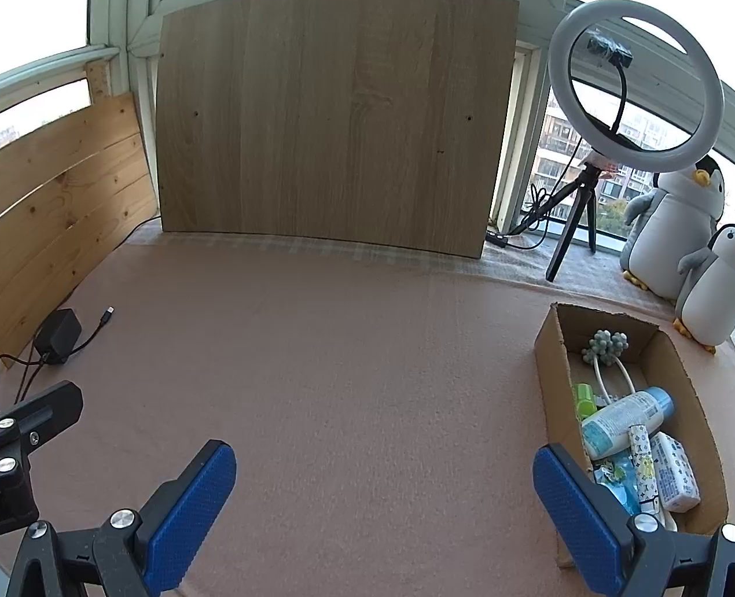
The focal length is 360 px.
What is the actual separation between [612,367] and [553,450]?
0.355 m

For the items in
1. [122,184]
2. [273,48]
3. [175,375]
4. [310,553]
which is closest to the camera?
[310,553]

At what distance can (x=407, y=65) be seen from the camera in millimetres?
411

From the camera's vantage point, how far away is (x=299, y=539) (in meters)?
0.214

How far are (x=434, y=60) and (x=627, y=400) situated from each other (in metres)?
0.469

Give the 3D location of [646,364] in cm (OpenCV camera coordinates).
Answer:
(34.5, 7.0, 33.8)

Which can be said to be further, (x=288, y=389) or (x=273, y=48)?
(x=273, y=48)

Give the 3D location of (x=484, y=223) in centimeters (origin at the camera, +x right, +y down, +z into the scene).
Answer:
(16.9, -11.4, 49.8)

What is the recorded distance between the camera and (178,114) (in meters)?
0.475

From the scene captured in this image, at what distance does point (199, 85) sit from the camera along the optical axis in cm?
45.0

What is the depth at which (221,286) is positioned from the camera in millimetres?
449

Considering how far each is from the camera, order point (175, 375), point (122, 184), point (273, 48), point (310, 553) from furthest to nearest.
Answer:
1. point (122, 184)
2. point (273, 48)
3. point (175, 375)
4. point (310, 553)

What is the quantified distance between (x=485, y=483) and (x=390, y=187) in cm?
39.9

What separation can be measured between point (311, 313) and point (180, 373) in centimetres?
16.3

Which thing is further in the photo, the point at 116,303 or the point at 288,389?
the point at 116,303

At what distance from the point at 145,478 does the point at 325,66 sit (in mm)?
532

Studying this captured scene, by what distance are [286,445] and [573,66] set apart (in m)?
0.640

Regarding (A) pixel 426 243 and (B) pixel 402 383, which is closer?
(B) pixel 402 383

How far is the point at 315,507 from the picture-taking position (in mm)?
236

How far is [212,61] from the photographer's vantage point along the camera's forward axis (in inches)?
16.92

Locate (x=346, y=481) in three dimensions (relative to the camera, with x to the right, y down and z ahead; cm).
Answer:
(-1.7, 14.3, 25.5)

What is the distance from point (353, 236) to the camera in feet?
1.772

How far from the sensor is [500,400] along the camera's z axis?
321mm
